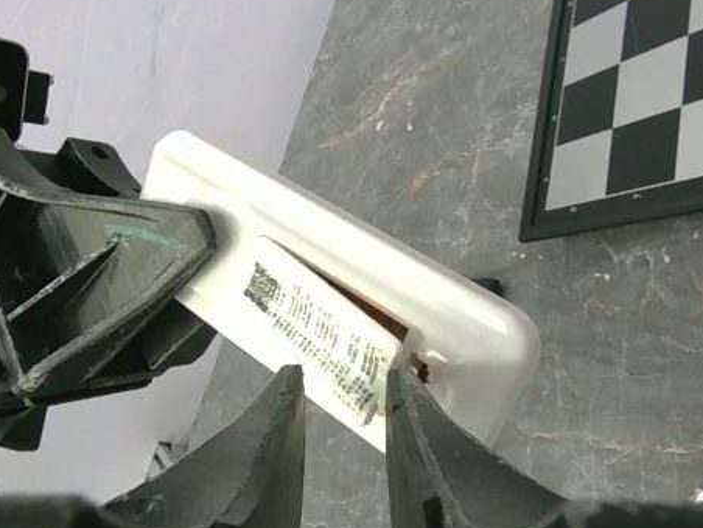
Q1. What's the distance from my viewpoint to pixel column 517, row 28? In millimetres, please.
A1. 451mm

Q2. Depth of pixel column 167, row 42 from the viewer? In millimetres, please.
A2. 729mm

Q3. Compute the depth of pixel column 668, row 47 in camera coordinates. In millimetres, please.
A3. 314mm

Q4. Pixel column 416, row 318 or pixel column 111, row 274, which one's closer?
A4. Pixel column 416, row 318

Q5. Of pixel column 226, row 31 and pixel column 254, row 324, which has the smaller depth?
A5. Pixel column 254, row 324

